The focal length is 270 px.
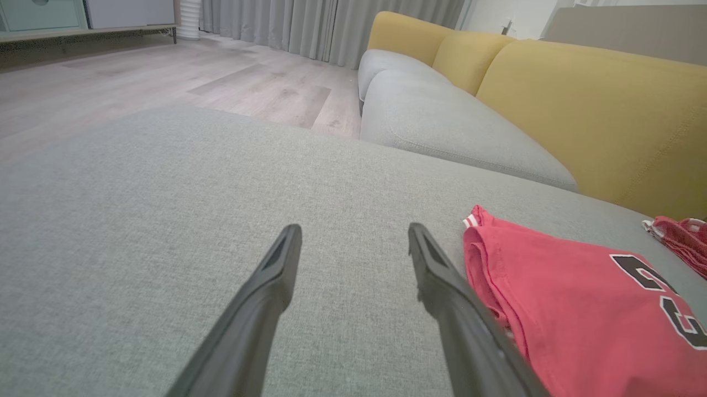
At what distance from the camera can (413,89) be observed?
1.010 metres

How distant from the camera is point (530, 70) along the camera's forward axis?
110.6 cm

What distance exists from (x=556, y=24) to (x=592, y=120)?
112.3 cm

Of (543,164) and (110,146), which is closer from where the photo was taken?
(110,146)

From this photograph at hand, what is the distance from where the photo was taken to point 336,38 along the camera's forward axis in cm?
325.6

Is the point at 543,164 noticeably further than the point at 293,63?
No

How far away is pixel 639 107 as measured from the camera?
63.5 cm

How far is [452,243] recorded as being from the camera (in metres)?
0.260

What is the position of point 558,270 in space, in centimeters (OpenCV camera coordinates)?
(17.2, 5.0, 22.1)

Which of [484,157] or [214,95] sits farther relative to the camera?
[214,95]

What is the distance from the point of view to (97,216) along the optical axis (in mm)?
203

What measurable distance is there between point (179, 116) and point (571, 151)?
1016 millimetres

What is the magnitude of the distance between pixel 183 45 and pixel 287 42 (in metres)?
1.303

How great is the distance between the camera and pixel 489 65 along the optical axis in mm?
1501

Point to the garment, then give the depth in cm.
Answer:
(580, 314), 19.5 cm

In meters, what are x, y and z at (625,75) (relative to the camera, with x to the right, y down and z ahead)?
(0.744, -0.371, 0.693)

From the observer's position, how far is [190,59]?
6.762ft

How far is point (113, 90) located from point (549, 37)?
2.356m
